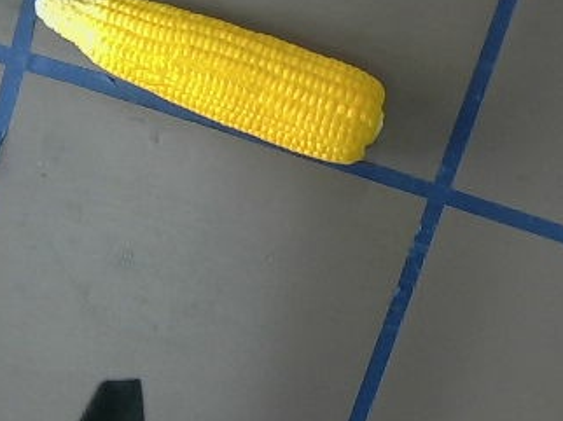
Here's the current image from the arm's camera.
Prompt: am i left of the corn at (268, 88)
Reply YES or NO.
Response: NO

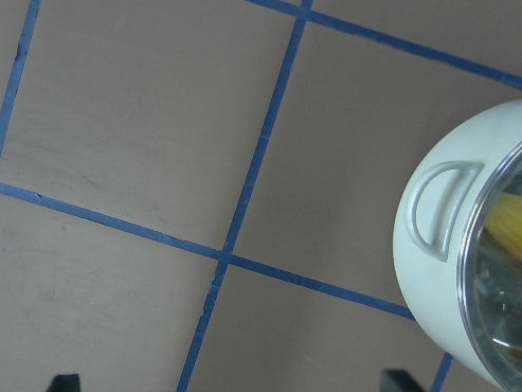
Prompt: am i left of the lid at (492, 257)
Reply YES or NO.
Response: YES

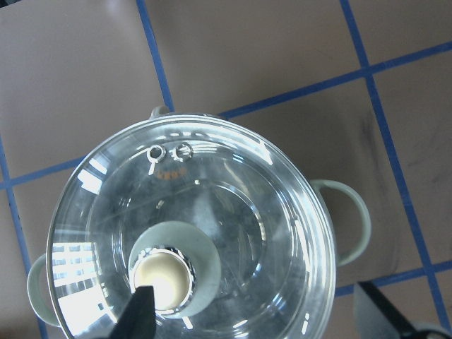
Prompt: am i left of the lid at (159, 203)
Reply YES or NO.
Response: NO

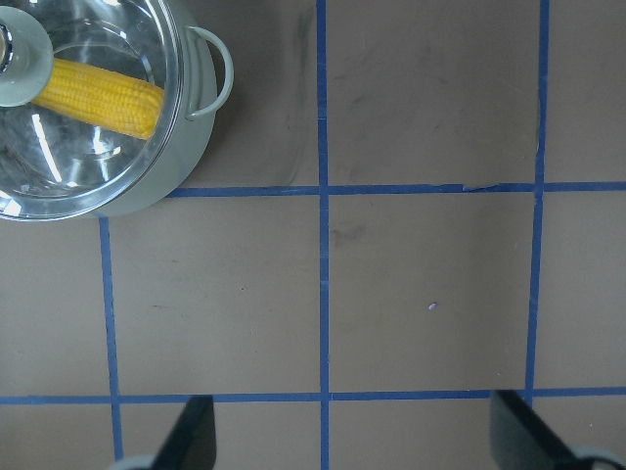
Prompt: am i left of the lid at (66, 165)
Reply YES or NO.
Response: NO

